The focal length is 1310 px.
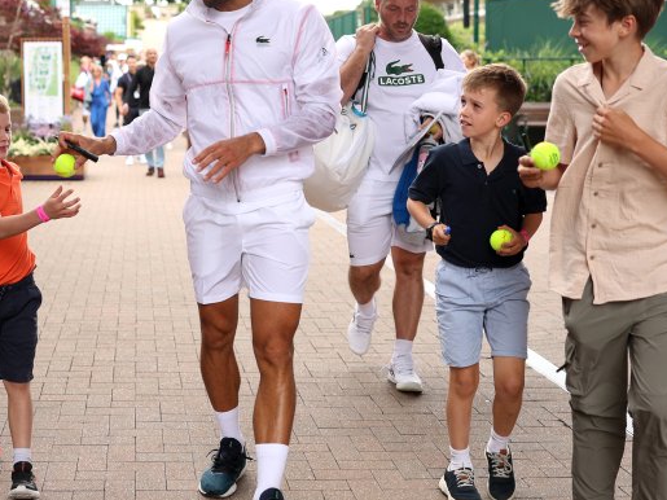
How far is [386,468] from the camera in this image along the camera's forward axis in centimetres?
562

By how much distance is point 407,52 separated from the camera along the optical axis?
680 cm

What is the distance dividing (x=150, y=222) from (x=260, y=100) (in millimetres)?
11309

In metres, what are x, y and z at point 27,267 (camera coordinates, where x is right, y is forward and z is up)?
(-1.24, 5.33, -0.07)

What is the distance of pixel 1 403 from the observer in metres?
6.74

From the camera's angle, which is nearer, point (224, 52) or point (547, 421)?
point (224, 52)

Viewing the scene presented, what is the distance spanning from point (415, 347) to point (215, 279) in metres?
3.46

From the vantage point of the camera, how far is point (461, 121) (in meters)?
5.16

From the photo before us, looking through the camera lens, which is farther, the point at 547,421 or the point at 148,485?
the point at 547,421

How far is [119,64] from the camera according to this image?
43693mm

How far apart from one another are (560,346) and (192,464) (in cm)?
337

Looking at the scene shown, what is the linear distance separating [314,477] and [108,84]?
25.5 m

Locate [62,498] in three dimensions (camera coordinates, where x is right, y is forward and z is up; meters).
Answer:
(-1.06, 5.18, -0.98)

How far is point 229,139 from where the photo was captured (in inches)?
184

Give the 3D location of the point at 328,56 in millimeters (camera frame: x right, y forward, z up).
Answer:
(-19, 4879, 719)

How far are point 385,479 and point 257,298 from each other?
110 cm

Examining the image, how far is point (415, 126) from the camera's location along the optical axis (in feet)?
22.1

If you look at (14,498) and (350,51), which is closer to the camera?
(14,498)

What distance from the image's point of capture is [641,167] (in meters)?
4.28

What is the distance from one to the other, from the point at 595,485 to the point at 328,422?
2.17 metres

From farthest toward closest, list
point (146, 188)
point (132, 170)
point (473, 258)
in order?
point (132, 170) → point (146, 188) → point (473, 258)

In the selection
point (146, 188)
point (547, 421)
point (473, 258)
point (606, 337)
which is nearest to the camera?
point (606, 337)

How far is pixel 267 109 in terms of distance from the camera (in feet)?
15.9
